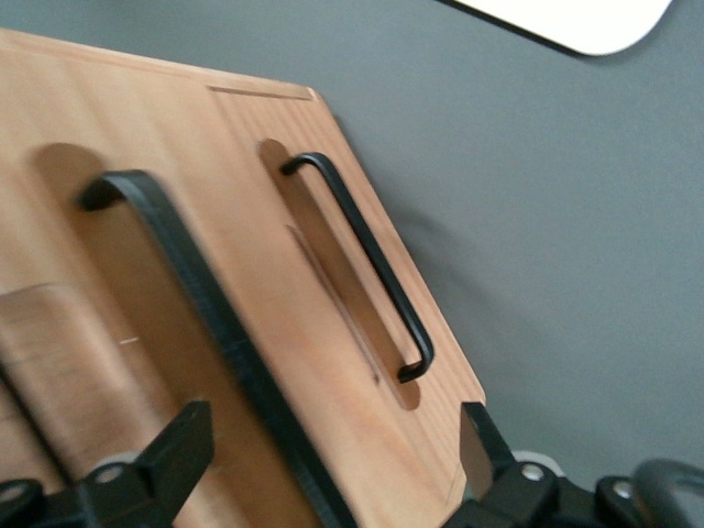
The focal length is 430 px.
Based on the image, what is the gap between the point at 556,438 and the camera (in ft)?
1.31

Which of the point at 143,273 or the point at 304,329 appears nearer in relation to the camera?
the point at 143,273

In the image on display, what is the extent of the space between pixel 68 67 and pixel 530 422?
43.6cm

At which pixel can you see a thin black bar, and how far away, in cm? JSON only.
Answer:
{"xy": [210, 319], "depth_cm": 14.9}

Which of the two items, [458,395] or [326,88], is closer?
[458,395]

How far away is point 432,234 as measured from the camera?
0.39m

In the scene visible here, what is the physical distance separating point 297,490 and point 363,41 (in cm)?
34.8

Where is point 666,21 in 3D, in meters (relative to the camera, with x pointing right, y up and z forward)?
(0.207, 0.163, 0.282)

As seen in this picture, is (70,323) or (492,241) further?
(492,241)

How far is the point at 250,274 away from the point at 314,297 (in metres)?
0.05

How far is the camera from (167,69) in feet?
0.70

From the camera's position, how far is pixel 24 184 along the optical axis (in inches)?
5.48

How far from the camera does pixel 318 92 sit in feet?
1.26

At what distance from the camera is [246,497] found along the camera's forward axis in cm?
15.0

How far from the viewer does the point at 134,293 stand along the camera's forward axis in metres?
0.15

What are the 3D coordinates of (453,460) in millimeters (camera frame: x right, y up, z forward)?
(69, -141, 302)

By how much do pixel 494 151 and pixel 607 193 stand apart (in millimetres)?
92

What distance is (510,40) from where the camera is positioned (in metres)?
0.32
